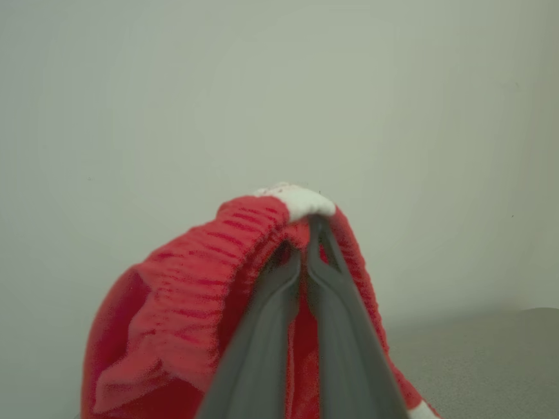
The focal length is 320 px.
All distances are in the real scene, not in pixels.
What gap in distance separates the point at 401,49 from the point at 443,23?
0.072m

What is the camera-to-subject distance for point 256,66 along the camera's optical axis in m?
0.415

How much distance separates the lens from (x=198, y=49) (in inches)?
15.43

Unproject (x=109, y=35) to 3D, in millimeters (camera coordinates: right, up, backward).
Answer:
(-190, 196, -364)

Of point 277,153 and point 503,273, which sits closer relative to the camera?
point 277,153

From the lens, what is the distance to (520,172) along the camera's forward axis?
0.601 m

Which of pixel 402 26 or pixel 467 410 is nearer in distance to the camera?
pixel 467 410

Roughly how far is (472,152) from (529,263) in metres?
0.379

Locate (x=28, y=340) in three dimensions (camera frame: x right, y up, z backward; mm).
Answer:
(-386, -202, -491)

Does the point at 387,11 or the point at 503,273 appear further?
the point at 503,273

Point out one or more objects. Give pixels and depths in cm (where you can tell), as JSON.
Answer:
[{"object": "seat", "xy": [519, 365], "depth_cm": 44.1}, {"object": "red garment", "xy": [178, 294]}]

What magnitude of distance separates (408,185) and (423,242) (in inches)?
5.25

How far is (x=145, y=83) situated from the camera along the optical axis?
0.393 meters

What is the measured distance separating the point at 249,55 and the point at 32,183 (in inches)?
12.49

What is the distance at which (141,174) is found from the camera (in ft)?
1.426

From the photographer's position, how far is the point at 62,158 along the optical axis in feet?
1.321

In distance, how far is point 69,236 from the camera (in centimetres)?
44.4

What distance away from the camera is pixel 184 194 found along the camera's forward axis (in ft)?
1.507
